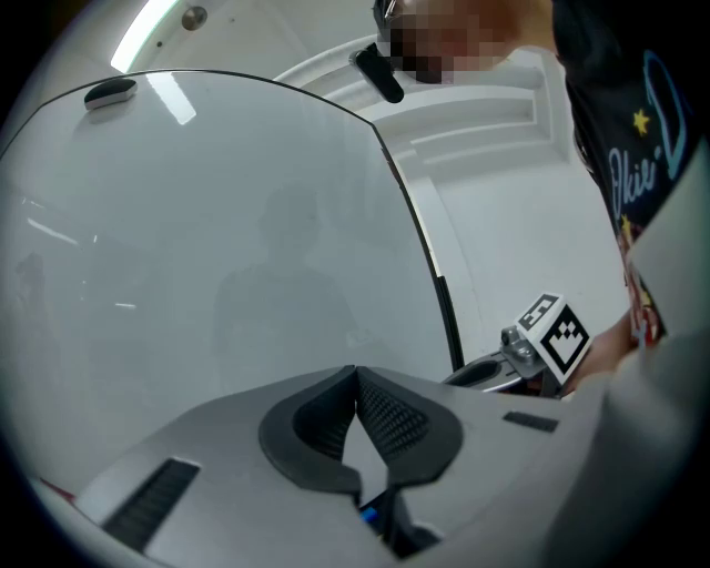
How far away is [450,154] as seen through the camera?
655 millimetres

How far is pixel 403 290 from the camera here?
0.275 m

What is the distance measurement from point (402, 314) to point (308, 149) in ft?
1.074

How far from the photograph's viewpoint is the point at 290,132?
0.231 meters

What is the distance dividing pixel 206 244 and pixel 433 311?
0.363 meters

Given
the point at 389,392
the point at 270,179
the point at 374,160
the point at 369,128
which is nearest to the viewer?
the point at 389,392

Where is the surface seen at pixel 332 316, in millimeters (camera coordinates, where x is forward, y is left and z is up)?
(189, 26, -38)

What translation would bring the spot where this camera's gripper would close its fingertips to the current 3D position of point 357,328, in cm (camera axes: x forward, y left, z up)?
(9.3, 0.5, -0.3)

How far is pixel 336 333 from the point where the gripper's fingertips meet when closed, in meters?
0.081

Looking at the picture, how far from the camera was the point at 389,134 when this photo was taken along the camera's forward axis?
2.466 feet

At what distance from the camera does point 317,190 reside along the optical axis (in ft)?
0.749

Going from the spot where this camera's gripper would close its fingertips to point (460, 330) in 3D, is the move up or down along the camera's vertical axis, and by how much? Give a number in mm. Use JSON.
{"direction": "down", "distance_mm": 119}

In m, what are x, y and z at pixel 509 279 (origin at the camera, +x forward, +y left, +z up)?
(0.535, -0.625, 0.018)

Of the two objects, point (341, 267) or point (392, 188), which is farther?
point (392, 188)

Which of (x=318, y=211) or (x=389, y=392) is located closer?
(x=389, y=392)

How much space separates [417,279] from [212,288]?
1.022ft

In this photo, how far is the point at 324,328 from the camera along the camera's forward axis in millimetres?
179

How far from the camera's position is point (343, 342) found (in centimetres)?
18.8

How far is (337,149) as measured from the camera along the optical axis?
29.1cm

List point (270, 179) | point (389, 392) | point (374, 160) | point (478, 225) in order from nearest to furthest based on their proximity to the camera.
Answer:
point (389, 392)
point (270, 179)
point (374, 160)
point (478, 225)

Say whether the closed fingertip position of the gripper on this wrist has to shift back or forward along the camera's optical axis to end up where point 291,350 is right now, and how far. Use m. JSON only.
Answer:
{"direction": "forward", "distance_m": 0.043}

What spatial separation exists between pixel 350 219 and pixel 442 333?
0.282 meters

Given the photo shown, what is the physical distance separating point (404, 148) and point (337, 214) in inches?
31.57

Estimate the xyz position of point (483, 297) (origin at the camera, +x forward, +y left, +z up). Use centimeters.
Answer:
(56.8, -50.7, -5.7)

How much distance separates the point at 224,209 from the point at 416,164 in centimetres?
83.8

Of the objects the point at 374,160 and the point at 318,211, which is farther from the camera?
the point at 374,160

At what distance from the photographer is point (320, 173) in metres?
0.241
